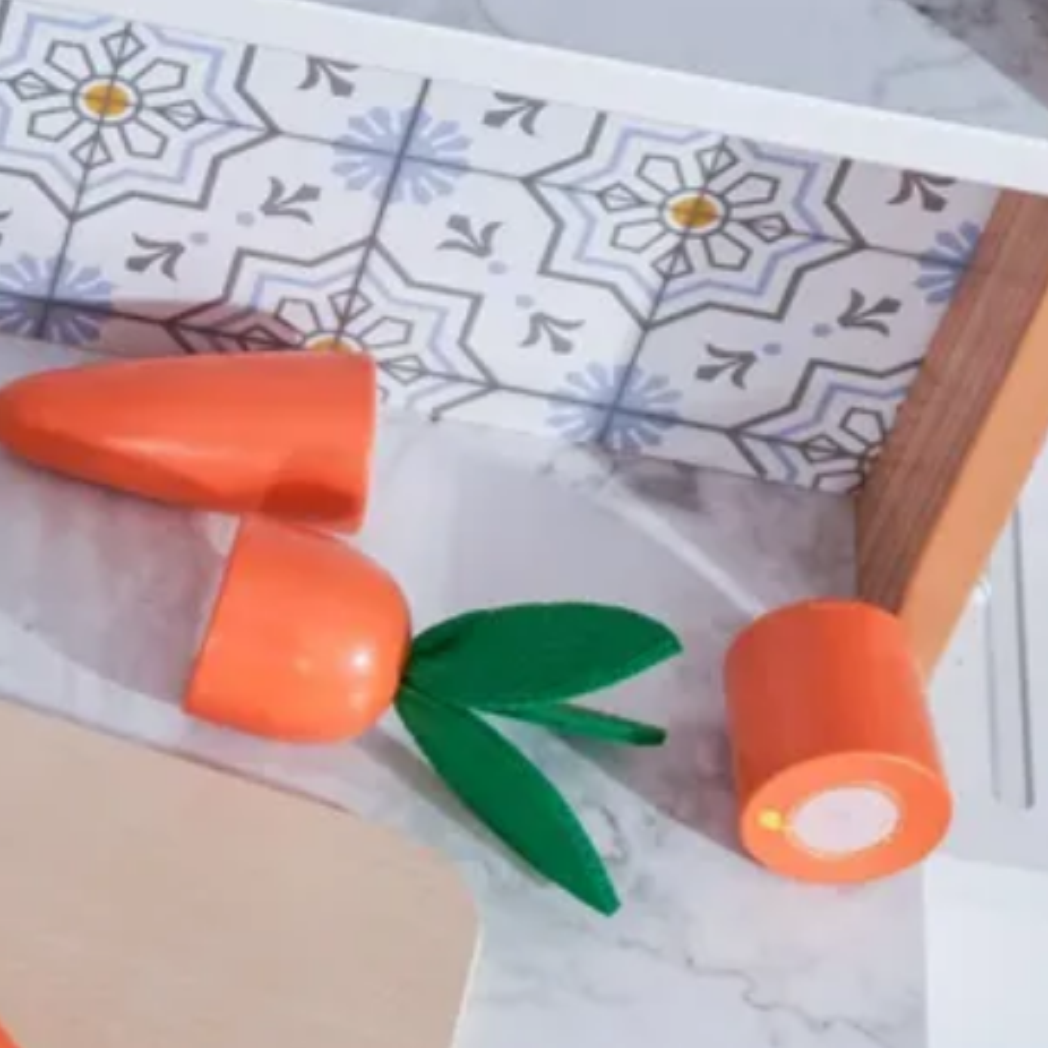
how long is the orange toy carrot at (440, 682) actually, not in the image
Spell it out.
=> Seven centimetres
Quick one: depth of the orange toy carrot at (440, 682)? Spell it out.
=> Ninety-one centimetres
